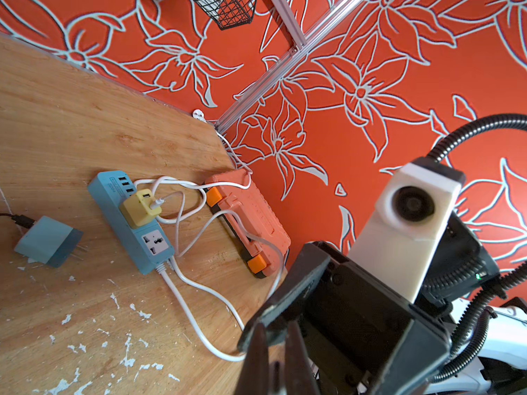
Operator: the yellow charger at x=137, y=212 broader than 0.1 metres
(Y/N)
Robot: N
